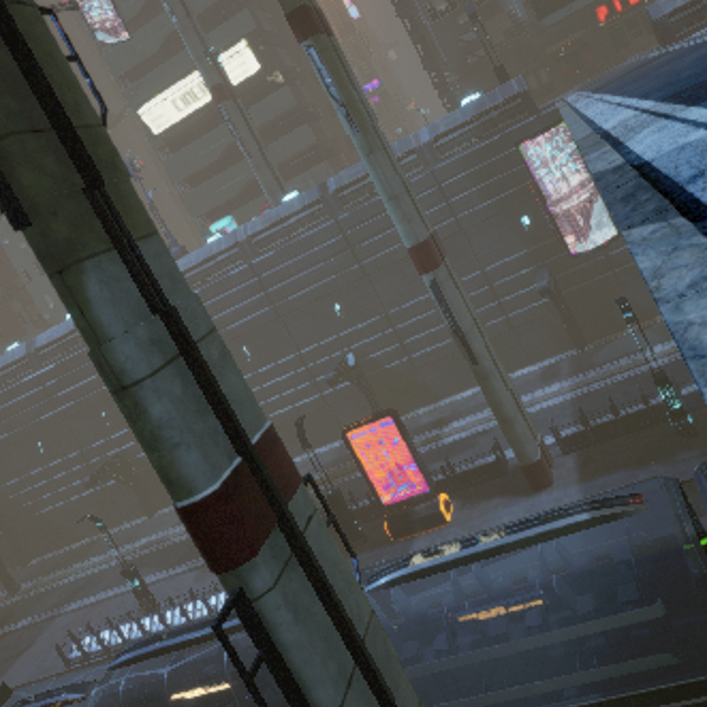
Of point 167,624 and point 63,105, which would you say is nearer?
point 63,105

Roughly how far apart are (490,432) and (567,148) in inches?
566

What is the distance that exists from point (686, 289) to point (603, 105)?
11.9 metres

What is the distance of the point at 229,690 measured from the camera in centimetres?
1810

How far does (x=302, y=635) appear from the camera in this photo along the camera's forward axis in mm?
10270

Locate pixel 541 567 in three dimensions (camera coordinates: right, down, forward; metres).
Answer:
(4.07, 4.44, 15.47)

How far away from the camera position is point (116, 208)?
993 cm

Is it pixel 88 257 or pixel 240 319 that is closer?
pixel 88 257

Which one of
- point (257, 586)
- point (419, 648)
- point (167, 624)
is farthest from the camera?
point (167, 624)

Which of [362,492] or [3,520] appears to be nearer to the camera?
[362,492]

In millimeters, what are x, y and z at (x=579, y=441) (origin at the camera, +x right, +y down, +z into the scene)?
(8743, 3149, 26860)

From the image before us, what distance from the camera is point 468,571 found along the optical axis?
82.2 feet

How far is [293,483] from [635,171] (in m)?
8.05

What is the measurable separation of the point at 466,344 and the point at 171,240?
24422mm

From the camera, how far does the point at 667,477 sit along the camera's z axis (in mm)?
22736

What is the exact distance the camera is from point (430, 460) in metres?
33.2

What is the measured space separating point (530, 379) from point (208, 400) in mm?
27917

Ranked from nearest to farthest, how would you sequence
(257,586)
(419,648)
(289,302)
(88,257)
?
(88,257) < (257,586) < (419,648) < (289,302)

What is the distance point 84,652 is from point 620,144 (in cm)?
3319

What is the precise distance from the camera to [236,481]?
10082 millimetres

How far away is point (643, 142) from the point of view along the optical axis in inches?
233

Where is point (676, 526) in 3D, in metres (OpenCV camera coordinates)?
(9.63, 4.96, 21.11)

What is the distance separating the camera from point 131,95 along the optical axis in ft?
164
